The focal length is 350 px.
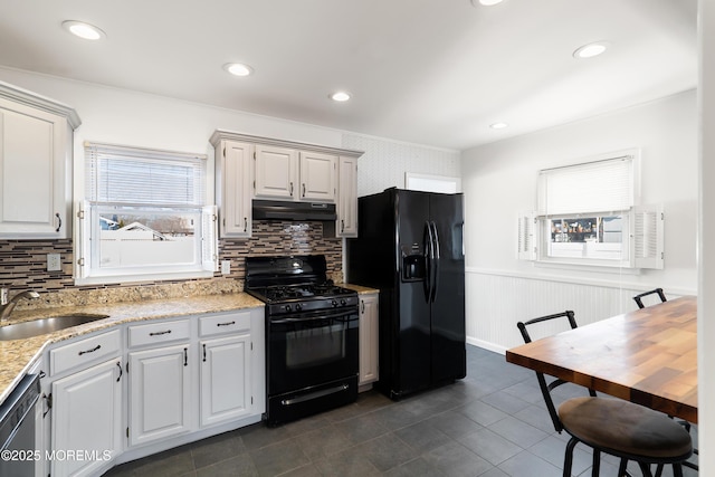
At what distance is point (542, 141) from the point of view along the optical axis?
374 cm

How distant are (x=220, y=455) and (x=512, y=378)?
8.71 feet

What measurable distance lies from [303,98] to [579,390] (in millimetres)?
3487

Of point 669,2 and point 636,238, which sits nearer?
point 669,2

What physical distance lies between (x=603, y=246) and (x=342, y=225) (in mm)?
2450

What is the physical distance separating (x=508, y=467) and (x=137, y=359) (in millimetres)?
2365

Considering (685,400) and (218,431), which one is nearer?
(685,400)

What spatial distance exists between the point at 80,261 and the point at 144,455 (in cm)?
138

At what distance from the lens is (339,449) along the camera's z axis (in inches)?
91.5

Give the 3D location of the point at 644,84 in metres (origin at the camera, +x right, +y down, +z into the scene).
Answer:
(2.14, -1.15, 2.63)

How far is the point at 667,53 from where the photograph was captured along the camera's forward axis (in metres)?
2.18

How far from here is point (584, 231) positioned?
3428mm

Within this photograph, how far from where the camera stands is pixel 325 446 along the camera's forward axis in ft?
7.75

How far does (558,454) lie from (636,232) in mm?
1958

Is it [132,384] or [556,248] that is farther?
[556,248]

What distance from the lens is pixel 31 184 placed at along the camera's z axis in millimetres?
2041

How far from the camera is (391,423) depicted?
265 cm

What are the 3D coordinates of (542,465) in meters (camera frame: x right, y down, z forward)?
(1.12, 1.38, 2.14)

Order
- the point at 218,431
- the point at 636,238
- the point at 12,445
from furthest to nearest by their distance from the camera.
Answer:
1. the point at 636,238
2. the point at 218,431
3. the point at 12,445

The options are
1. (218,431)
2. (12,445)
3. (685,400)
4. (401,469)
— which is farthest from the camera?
(218,431)

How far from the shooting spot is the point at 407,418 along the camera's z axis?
2.73 metres

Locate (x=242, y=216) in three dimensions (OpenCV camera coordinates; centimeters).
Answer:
(-93, -18, 285)

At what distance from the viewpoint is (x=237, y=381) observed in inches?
98.7
